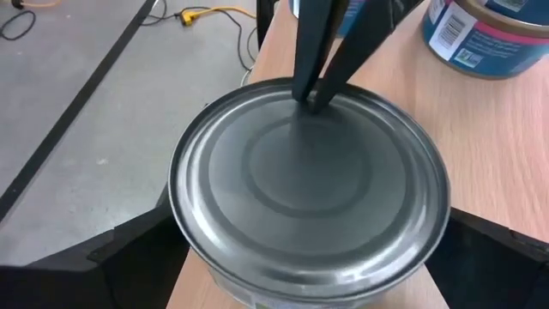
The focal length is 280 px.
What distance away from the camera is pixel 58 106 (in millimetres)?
1330

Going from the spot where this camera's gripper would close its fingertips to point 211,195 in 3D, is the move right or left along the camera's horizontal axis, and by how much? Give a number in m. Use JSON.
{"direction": "left", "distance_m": 0.029}

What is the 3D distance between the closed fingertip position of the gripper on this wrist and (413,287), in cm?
6.9

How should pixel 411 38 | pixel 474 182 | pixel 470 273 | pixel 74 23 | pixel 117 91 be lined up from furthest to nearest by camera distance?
pixel 74 23 > pixel 117 91 > pixel 411 38 > pixel 474 182 > pixel 470 273

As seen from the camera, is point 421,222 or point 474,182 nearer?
point 421,222

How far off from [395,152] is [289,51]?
0.129 m

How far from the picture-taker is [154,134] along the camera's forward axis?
4.151 ft

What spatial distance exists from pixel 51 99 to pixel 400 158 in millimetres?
1723

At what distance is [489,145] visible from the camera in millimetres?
161

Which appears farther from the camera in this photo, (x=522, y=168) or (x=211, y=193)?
(x=522, y=168)

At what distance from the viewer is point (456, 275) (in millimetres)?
80

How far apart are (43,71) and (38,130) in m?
0.362

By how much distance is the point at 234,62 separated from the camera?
4.740ft

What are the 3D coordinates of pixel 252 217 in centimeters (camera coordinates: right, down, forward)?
(-0.7, 1.7, 7.8)

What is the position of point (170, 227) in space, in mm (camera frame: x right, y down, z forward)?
(-32, 21, 84)

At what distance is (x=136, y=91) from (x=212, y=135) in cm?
147.8

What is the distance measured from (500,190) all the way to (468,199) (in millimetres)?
20

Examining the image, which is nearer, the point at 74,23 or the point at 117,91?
the point at 117,91

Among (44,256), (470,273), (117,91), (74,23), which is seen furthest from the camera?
(74,23)

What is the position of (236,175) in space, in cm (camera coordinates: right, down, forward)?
(-1.2, 0.6, 8.5)

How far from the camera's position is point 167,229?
0.273 feet

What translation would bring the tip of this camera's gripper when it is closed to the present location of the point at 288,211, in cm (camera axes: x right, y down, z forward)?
(-0.7, -0.4, -3.0)

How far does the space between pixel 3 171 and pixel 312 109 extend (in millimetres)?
1614

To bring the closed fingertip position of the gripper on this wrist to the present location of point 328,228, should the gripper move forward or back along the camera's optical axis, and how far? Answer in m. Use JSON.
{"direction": "back", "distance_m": 0.033}

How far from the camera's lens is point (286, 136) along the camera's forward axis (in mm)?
93

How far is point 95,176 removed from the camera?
1.177 m

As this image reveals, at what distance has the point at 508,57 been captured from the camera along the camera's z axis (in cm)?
16.6
